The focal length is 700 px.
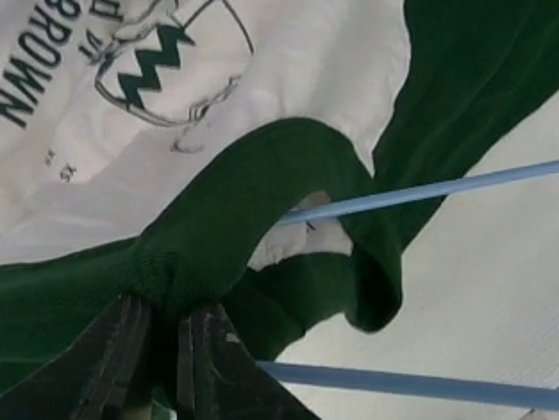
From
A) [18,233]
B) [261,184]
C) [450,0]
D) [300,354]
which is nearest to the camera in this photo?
[261,184]

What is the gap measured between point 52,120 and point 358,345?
0.25 metres

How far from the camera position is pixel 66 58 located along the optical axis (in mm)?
423

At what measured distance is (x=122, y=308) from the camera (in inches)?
5.05

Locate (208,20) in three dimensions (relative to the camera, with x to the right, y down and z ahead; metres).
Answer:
(-0.042, -0.110, 0.410)

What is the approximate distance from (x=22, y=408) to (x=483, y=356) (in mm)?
449

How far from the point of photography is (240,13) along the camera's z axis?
0.41 metres

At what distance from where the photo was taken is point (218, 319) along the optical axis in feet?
0.41

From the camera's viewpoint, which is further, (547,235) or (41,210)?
(547,235)

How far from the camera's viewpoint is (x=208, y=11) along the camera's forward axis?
410mm

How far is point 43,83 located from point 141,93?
0.222 ft

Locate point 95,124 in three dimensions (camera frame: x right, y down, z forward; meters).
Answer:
(-0.110, -0.051, 0.408)

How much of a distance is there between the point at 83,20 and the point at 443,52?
21.7 cm

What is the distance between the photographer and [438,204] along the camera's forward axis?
475 mm

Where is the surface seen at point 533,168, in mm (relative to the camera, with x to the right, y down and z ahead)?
(164, -26, 480)

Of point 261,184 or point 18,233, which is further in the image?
point 18,233

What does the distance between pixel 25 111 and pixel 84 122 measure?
0.04m

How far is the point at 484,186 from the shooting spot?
481mm

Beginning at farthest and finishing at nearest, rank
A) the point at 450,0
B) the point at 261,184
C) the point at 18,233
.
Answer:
the point at 450,0 → the point at 18,233 → the point at 261,184

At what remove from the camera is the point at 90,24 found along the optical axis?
0.41 m

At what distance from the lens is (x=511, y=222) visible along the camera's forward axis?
48.6cm

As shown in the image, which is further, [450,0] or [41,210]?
[450,0]

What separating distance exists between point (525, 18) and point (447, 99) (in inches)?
2.90
